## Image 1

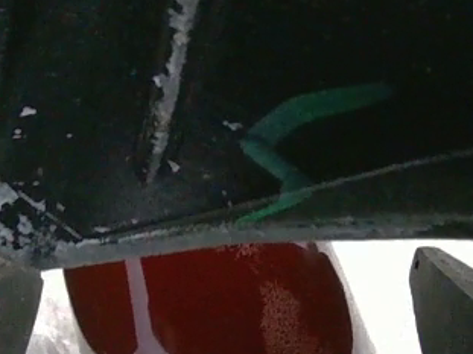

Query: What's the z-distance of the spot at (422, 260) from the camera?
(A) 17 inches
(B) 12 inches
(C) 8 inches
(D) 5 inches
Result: (D) 5 inches
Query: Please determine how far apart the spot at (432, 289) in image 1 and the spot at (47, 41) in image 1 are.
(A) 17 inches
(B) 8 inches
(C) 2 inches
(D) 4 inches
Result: (D) 4 inches
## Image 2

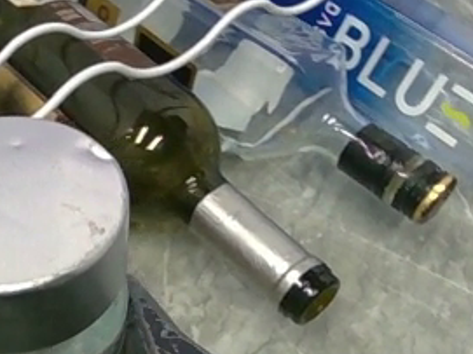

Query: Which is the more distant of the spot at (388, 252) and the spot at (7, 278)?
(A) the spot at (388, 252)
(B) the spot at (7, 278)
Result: (A) the spot at (388, 252)
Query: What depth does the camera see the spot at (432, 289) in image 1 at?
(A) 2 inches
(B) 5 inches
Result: (B) 5 inches
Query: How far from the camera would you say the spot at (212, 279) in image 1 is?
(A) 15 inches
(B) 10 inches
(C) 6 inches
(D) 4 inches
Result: (D) 4 inches
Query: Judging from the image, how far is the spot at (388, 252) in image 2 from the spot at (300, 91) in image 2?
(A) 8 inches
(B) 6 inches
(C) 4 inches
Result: (C) 4 inches
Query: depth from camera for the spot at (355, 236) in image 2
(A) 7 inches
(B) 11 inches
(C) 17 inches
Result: (C) 17 inches
